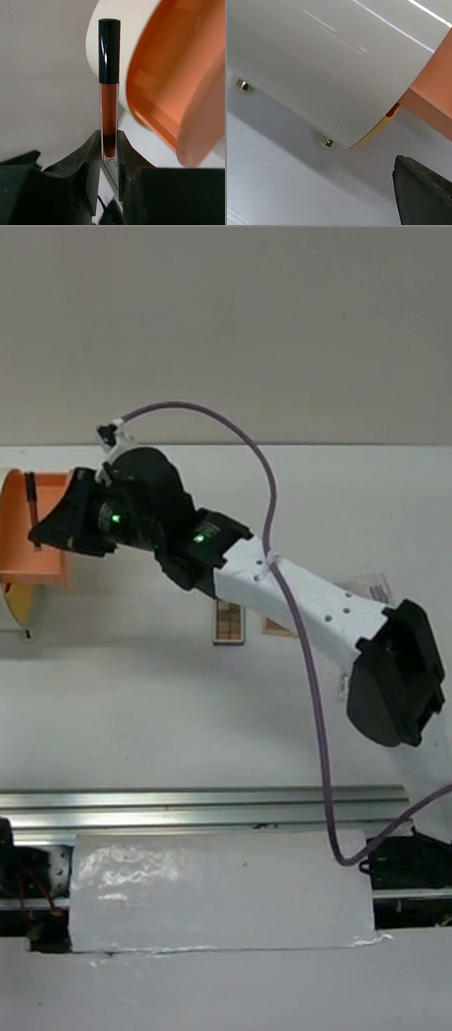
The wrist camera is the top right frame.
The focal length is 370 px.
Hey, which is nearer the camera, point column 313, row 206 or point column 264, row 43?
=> point column 264, row 43
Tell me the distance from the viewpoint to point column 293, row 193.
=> 42.8 cm
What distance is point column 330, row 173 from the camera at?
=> 45.3 cm
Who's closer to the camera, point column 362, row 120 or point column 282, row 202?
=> point column 362, row 120
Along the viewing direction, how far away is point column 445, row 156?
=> 51.9 cm
